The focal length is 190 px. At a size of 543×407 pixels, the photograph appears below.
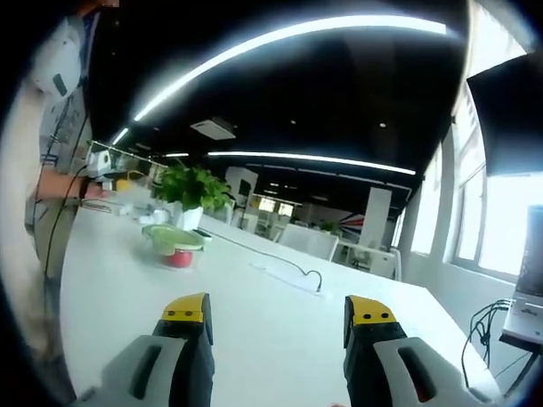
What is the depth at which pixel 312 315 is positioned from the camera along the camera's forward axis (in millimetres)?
351

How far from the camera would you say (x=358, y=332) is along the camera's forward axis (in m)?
0.061

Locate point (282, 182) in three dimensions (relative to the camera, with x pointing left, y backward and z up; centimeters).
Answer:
(-31.0, -526.0, 59.8)

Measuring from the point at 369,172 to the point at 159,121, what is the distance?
18.678 ft

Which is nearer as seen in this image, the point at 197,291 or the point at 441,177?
the point at 197,291

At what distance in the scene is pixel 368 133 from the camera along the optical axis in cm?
265.8

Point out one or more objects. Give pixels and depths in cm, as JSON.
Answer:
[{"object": "white table", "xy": [257, 327], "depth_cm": 26.9}, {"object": "green-lidded container", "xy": [171, 237], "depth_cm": 42.4}, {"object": "red tomato", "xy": [179, 259], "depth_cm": 37.8}, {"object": "potted green plant", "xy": [192, 189], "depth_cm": 76.6}]

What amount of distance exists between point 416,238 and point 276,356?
3613 millimetres

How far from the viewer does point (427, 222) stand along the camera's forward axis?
2.184 meters

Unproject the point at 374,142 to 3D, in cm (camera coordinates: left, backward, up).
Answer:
(-178.7, -285.1, 108.6)

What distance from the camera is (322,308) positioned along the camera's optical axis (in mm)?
396

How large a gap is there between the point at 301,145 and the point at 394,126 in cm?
201.8

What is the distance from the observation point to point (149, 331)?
16.6 centimetres

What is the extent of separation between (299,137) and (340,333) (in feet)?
12.039

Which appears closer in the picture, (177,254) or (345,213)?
(177,254)

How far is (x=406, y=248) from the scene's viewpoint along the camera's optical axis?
3.170m

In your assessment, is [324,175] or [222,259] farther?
[324,175]

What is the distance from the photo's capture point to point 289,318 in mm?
324
